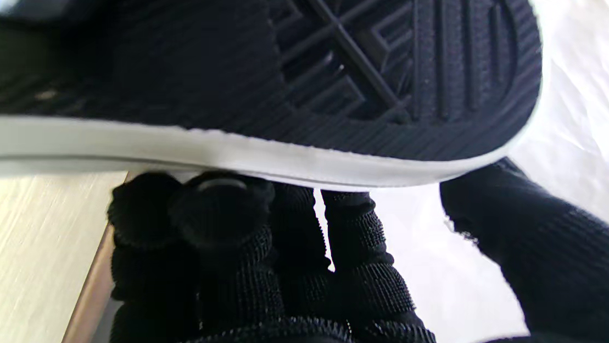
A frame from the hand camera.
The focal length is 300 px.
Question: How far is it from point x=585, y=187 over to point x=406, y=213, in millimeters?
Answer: 360 millimeters

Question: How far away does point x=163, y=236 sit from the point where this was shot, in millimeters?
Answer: 68 millimeters

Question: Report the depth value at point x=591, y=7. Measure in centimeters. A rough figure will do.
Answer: 78 centimeters

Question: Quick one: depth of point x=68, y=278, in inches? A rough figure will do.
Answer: 15 inches

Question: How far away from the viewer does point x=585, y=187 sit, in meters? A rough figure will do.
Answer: 0.58 meters

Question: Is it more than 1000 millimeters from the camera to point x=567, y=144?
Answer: no

